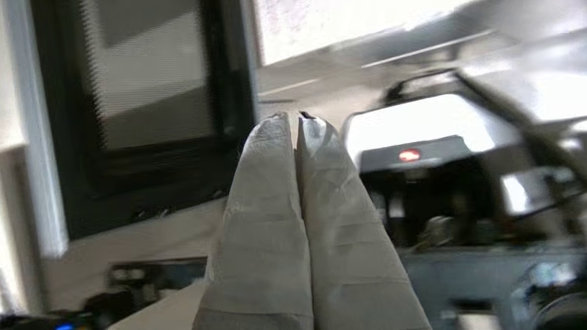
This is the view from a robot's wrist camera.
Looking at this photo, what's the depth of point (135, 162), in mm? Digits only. 417
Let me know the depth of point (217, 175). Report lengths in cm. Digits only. 49.0
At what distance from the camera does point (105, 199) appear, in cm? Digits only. 38.6
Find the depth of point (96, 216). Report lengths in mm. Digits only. 377
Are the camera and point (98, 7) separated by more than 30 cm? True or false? True.
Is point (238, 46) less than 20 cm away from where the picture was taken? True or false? False.
